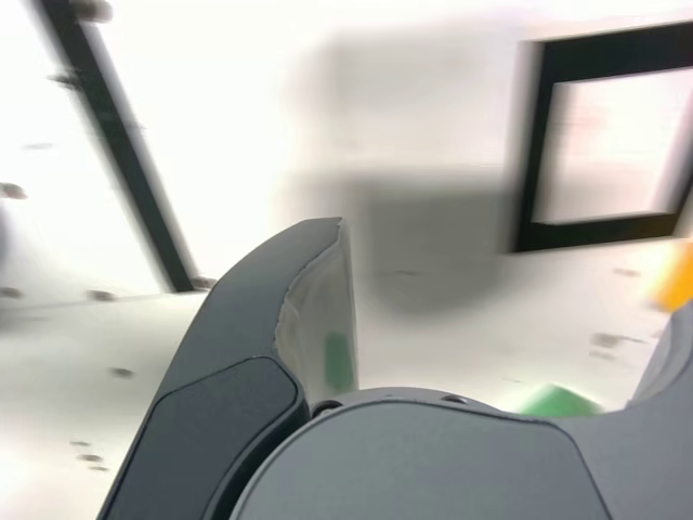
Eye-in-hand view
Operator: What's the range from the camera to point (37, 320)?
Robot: 25.2cm.
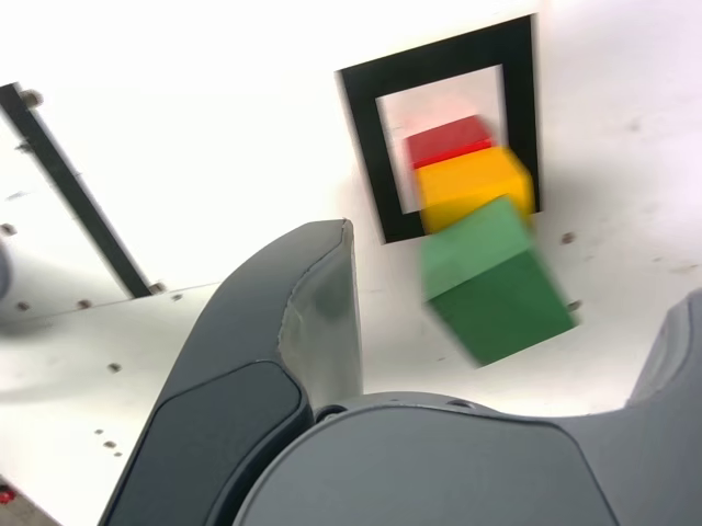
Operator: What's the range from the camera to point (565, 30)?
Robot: 20.2cm.
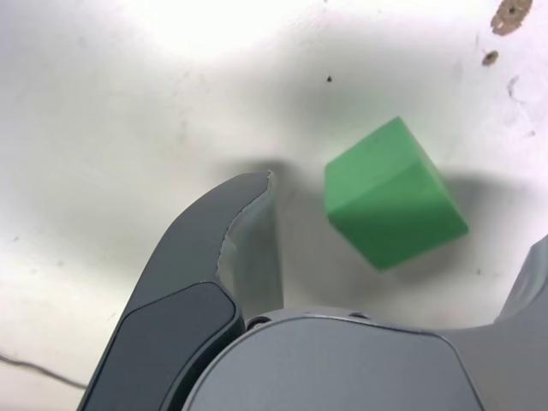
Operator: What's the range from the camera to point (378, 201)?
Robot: 11.9cm.
